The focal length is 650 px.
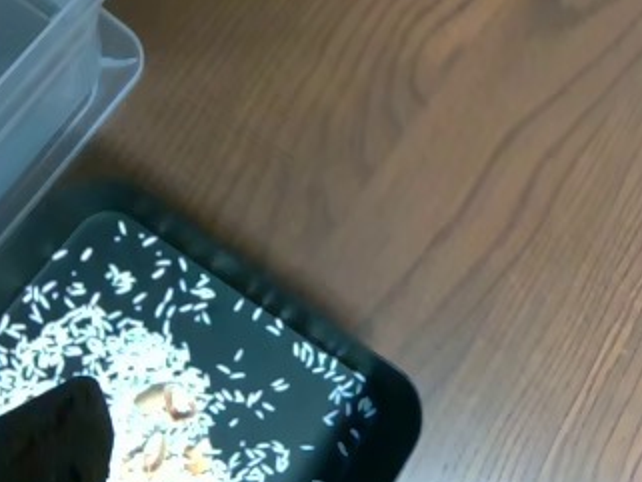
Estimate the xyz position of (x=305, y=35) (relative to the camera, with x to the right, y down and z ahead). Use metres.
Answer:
(-0.008, -0.110, 0.345)

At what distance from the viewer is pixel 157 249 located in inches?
12.49

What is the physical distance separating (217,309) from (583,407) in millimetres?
211

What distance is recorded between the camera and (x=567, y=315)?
36.2 centimetres

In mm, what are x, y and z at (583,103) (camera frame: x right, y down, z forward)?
(161, -85, 377)

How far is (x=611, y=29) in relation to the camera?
15.25 inches

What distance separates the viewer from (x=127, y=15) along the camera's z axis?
1.073 ft

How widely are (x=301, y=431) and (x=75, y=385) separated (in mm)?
234

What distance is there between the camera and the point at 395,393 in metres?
0.321

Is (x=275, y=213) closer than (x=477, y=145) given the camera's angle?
Yes

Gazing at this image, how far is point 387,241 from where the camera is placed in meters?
0.344

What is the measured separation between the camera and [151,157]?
324 mm

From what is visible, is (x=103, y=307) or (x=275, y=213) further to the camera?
(x=275, y=213)

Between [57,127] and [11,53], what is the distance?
0.137 ft

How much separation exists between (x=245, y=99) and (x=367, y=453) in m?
0.186

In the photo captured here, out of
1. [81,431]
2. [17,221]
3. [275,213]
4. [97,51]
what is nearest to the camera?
[81,431]

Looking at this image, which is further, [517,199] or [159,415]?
[517,199]

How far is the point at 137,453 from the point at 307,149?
6.38 inches

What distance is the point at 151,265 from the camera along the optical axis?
1.037ft

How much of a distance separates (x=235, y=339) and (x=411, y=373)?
0.301 feet

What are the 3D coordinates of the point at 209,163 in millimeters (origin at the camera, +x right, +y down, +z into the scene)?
(-54, -39, 329)

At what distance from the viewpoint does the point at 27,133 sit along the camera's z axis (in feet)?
0.918

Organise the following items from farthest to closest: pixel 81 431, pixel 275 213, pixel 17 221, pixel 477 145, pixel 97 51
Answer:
pixel 477 145, pixel 275 213, pixel 17 221, pixel 97 51, pixel 81 431
